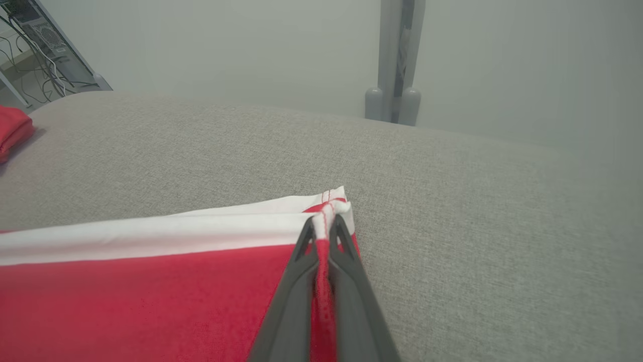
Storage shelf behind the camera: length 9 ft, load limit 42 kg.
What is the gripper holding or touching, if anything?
The red and white cloth

Check whether the grey tabletop at pixel <452, 201> lies at a greater depth than pixel <485, 144>. Reply YES or NO.
NO

In this photo, does the red garment at pixel <150, 296> lie less than 6 cm from the point the shot was taken from? Reply YES or NO.
NO

Estimate the true distance between the red garment at pixel <150, 296> and the grey tabletop at pixel <452, 201>. Give it in centimetres.
Approx. 21.5 cm

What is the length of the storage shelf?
The storage shelf is 9 ft long.

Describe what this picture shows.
A gripper's two grey fingers meet at the edge of a red and white cloth lying on a speckled grey surface, with another red item at the left edge and a pale wall or partition behind.

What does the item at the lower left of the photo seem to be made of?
Soft fabric

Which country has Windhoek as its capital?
Namibia

